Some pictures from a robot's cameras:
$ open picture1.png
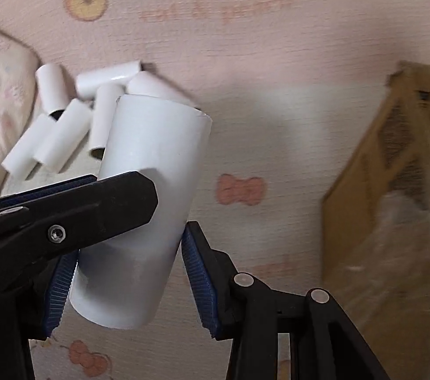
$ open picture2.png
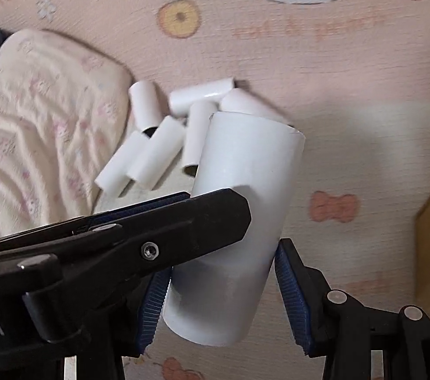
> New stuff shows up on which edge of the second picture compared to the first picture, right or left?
left
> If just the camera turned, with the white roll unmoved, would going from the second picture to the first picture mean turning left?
no
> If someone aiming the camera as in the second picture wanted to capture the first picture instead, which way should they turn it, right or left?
right
